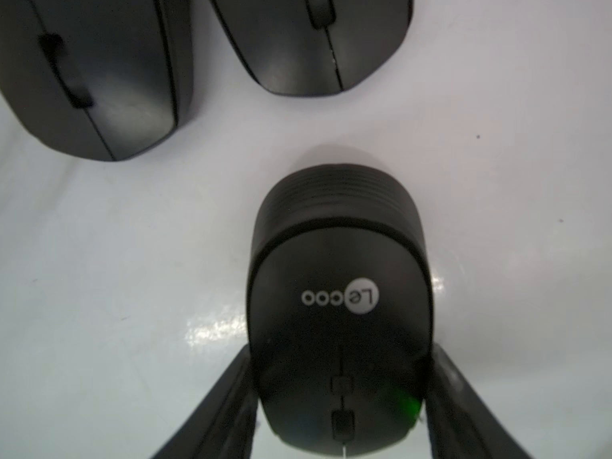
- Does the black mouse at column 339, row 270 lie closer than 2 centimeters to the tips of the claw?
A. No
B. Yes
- A.
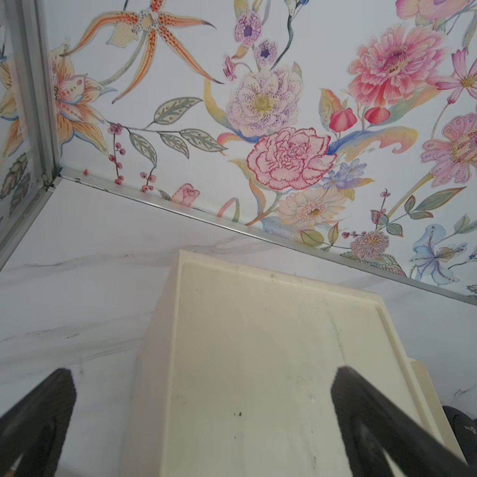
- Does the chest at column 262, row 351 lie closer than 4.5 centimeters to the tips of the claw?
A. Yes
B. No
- B.
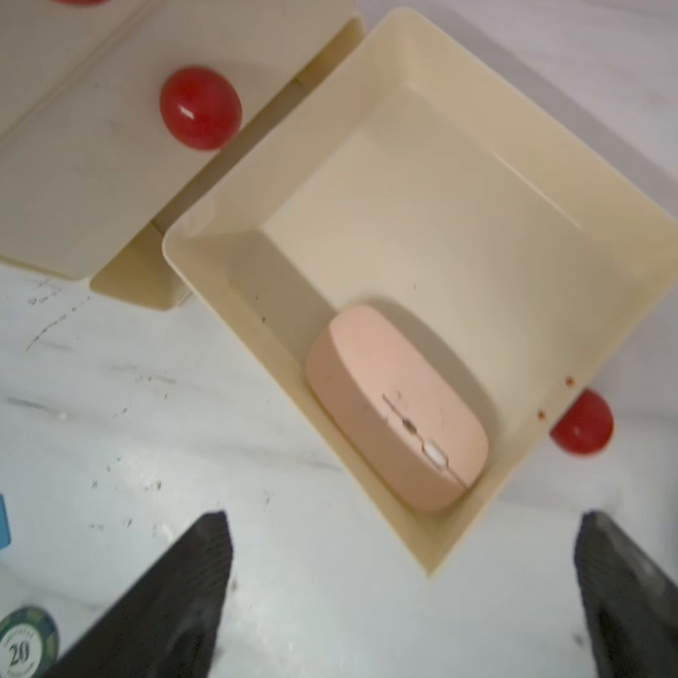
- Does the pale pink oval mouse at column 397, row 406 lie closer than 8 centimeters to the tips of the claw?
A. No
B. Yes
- A.
